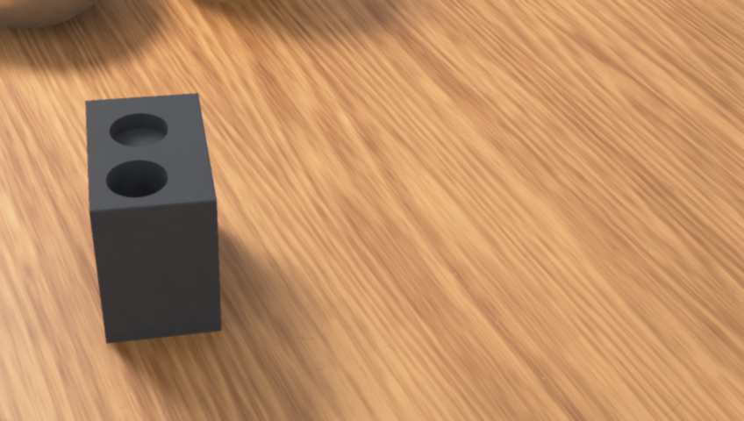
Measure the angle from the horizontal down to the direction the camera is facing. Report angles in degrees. 39 deg.
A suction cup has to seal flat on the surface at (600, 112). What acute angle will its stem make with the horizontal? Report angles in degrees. 90 deg.
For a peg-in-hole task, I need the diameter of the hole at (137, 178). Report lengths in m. 0.022 m.
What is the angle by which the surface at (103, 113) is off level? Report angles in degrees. 0 deg.
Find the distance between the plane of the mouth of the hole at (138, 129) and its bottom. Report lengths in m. 0.007 m.
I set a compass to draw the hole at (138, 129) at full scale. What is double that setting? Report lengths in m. 0.022 m.
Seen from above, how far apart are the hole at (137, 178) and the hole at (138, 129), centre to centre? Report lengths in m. 0.030 m.
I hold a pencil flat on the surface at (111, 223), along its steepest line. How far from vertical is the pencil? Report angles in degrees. 0 deg.
